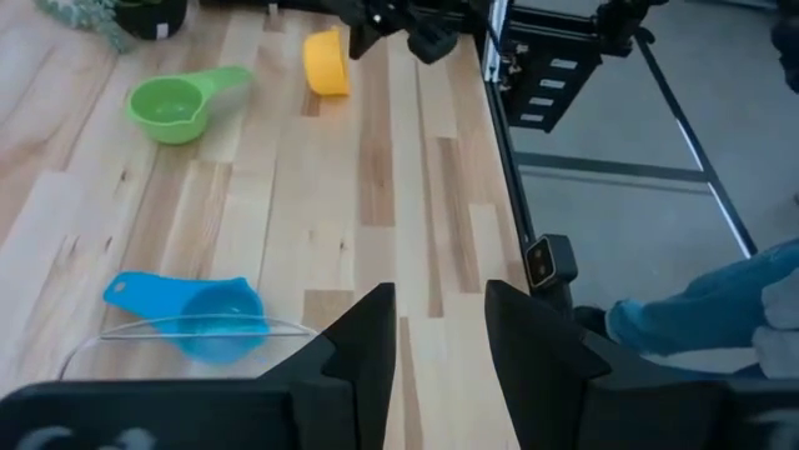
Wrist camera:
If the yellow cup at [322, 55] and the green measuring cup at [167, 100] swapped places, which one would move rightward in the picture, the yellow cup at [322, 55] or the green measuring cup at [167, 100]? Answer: the green measuring cup
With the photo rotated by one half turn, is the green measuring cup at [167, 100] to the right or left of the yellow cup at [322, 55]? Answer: right
